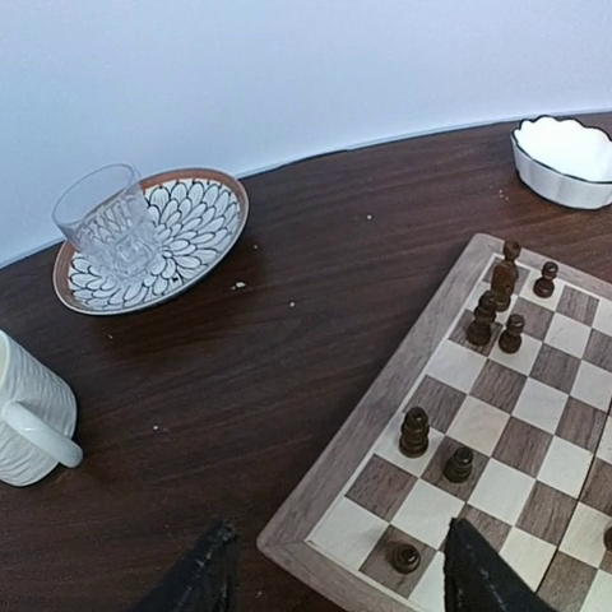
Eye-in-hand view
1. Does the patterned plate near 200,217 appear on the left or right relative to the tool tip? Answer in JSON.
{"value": "left"}
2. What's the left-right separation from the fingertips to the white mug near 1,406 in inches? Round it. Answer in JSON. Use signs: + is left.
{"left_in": 9}
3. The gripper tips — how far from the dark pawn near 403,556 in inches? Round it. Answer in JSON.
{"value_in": 5}
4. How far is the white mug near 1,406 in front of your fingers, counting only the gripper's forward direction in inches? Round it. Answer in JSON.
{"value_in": 4}
